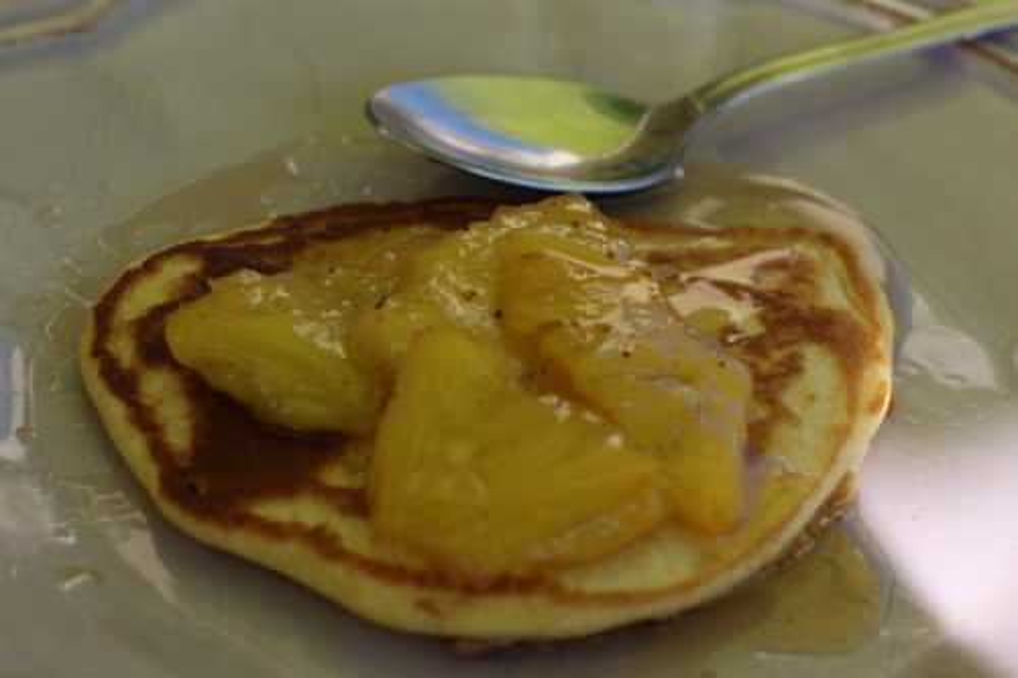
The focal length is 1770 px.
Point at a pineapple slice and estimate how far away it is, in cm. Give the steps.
Location: (632, 367)
Edges: (514, 233), (744, 501)
Apparent size = √((744 − 514)² + (501 − 233)²) = 353 px
Actual size ≈ 5.0 cm
Distance from the camera = focal length × actual size ÷ apparent size = 1770 × 5.0 ÷ 353 = 25.1 cm
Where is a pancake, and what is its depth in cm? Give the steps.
Location: (324, 475)
Edges: (117, 444), (886, 402)
Apparent size = √((886 − 117)² + (444 − 402)²) = 770 px
Actual size ≈ 11.3 cm
Distance from the camera = focal length × actual size ÷ apparent size = 1770 × 11.3 ÷ 770 = 26.0 cm
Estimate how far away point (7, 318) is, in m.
0.287
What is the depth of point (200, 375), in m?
0.269
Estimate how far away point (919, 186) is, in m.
0.324
